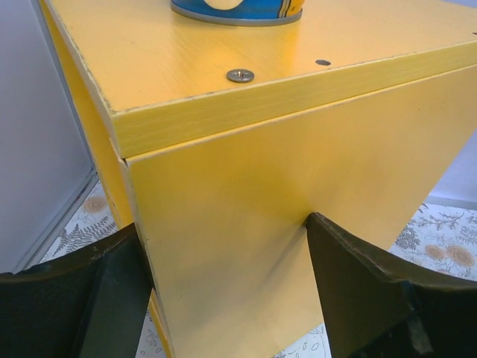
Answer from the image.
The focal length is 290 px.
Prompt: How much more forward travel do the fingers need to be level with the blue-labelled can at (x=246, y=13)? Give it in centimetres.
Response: Around 4.5 cm.

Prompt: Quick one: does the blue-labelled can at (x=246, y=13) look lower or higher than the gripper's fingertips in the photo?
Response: Higher.

